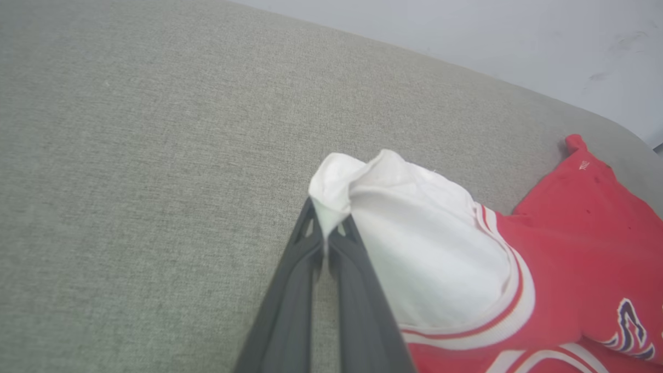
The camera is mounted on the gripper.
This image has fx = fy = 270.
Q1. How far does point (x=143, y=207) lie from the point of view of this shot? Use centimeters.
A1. 15.9 centimeters

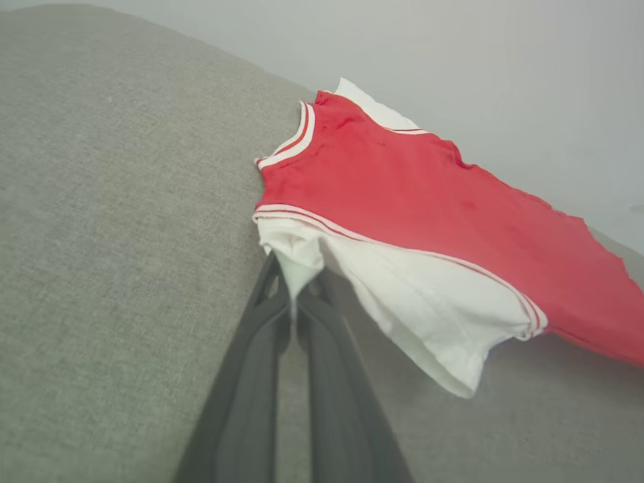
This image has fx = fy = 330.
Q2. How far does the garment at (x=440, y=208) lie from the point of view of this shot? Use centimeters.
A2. 29.3 centimeters

